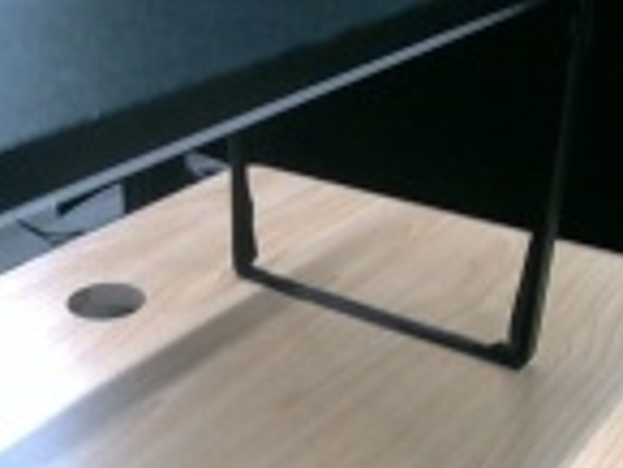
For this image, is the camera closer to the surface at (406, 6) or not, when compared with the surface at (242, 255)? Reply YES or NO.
YES
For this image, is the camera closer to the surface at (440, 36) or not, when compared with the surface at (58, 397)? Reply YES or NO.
YES
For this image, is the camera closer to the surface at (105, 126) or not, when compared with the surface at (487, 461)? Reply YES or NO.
YES
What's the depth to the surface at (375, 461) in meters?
around 0.536 m
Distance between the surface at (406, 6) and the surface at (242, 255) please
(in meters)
around 0.417 m
